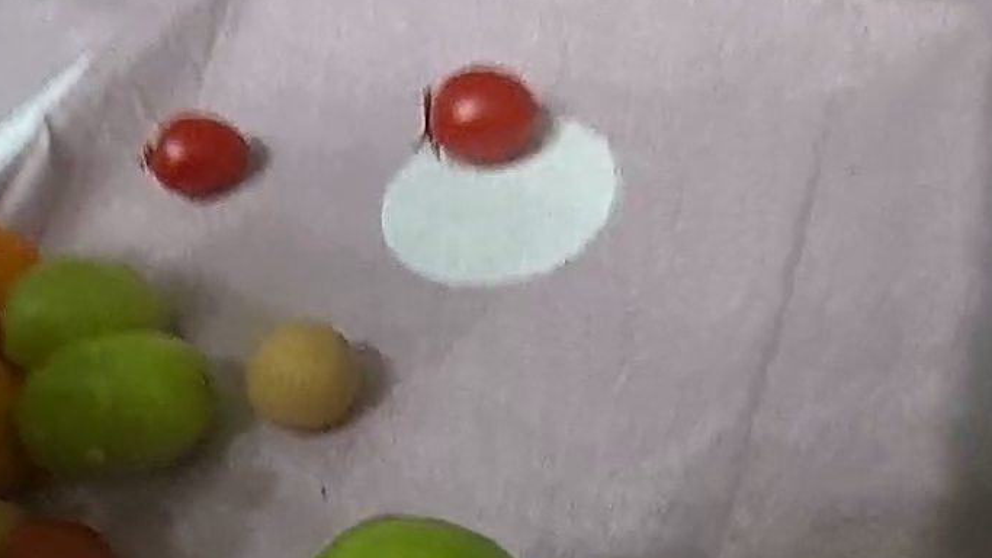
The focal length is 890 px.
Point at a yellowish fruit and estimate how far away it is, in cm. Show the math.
Position in the image: (301, 368)
Endpoints: (246, 377), (360, 377)
Size in pixels = 360 − 246 = 114 px
Real size ≈ 2.7 cm
Depth = focal length × real size ÷ size in pixels = 890 × 2.7 ÷ 114 = 21.1 cm
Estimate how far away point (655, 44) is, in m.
0.259
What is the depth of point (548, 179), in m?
0.251
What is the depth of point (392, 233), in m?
0.253
